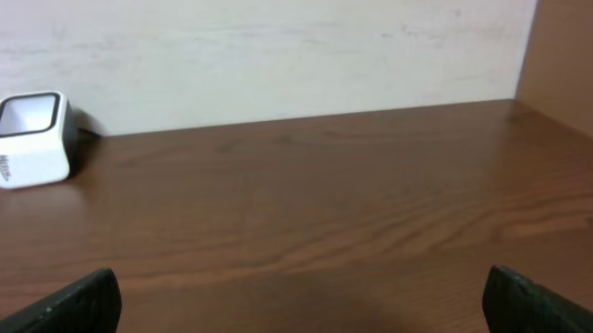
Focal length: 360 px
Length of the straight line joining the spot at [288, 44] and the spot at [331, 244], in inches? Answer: 13.3 inches
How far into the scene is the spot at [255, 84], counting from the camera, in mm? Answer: 573 millimetres
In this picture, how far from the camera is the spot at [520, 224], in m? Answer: 0.359 metres
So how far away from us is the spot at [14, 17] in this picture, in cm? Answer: 47.5 centimetres
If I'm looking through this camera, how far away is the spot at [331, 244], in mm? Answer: 344 millimetres
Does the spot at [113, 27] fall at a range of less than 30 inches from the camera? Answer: yes
